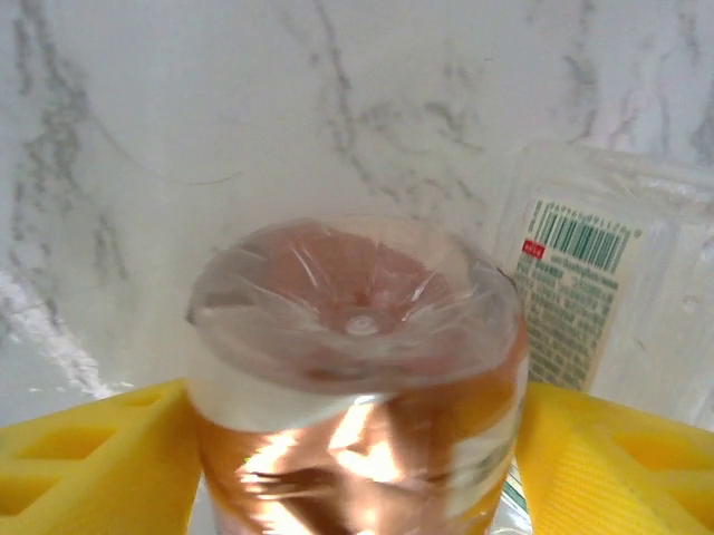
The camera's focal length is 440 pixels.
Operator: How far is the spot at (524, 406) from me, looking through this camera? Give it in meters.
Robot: 0.086
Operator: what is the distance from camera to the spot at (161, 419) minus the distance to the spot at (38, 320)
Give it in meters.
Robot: -0.020
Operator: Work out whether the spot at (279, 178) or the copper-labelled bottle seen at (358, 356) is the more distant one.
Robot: spot at (279, 178)
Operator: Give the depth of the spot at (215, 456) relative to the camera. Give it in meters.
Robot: 0.077
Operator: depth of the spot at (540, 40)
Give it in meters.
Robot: 0.111
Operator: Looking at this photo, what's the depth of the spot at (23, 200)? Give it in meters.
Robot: 0.087
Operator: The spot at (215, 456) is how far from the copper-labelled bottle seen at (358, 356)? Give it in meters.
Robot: 0.031
